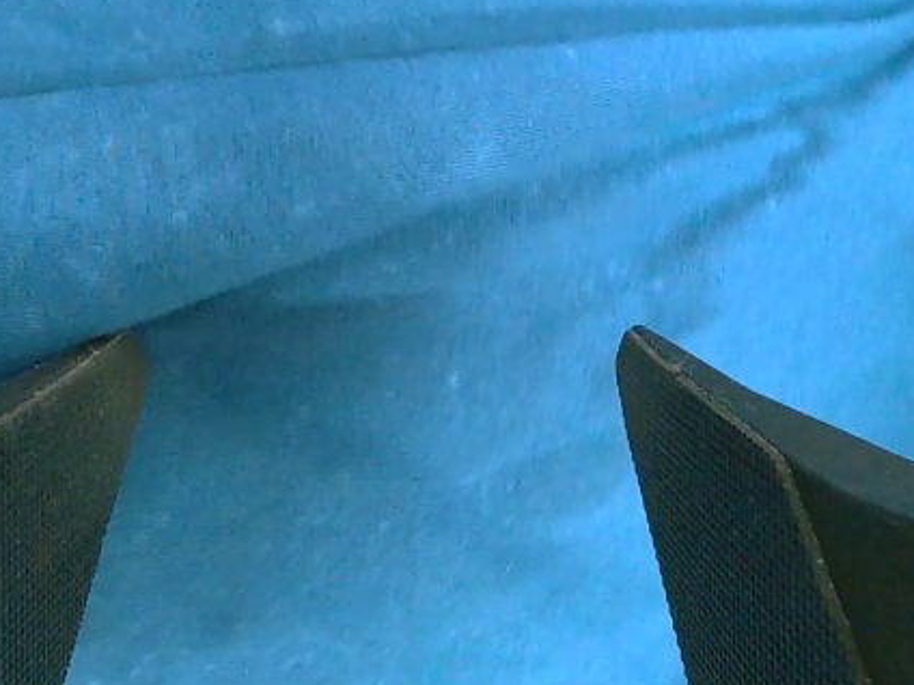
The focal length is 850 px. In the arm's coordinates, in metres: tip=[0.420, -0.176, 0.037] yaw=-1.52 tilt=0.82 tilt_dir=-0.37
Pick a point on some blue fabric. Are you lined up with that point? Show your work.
Blue fabric: pixel (382, 59)
Spot straight below the gripper: (322, 312)
Offset right in the picture ≈ 0.013 m
Offset up in the picture ≈ 0.052 m
Picture right, in the arm's axes = (cos(yaw), sin(yaw)) = (cos(-1.52), sin(-1.52)) = (0.051, -0.999)
Picture up, in the arm's axes = (-sin(yaw), cos(yaw)) = (0.999, 0.051)
Move = offset right * picture right + offset up * picture up = 0.013 * (0.051, -0.999) + 0.052 * (0.999, 0.051) = (0.053, -0.010) m
Goal = tip + move = (0.420, -0.176) + (0.053, -0.010) = (0.473, -0.186) m
Distance to move = sqrt(0.053^2 + (-0.010)^2) = 0.054 m
Lined up (within 0.02 m)? 0.054 >= 0.02, so no
